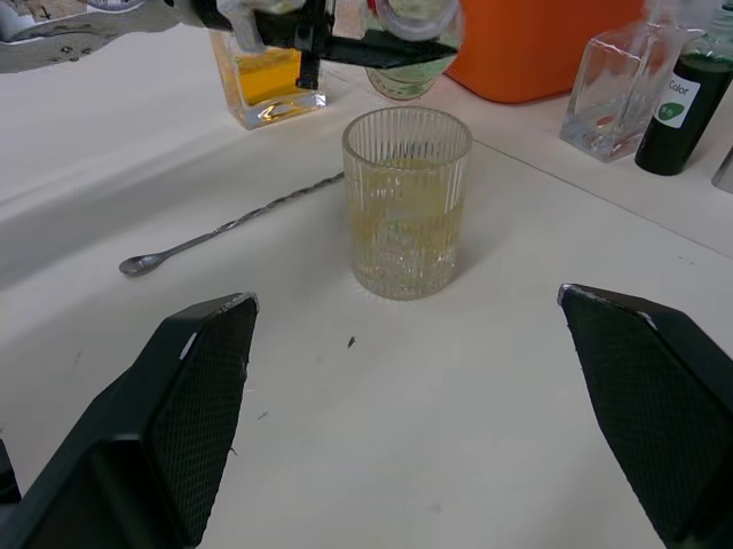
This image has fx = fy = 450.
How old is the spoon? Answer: Can't tell from the photo.
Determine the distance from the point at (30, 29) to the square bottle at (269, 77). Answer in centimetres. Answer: ~21.2 centimetres
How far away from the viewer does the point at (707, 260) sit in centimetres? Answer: ~29.0 centimetres
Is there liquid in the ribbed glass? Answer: Yes, it holds a pale yellow liquid.
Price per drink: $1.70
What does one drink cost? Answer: $1.70
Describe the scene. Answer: A ribbed glass of pale yellow liquid stands on a white surface, with a long twisted metal spoon lying beside it. Bottles and an orange object sit toward the back, and part of another robot arm reaches in at the top left. Dark gripper fingers frame the view from the left and right.
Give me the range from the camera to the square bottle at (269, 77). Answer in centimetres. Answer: ~41.9 centimetres
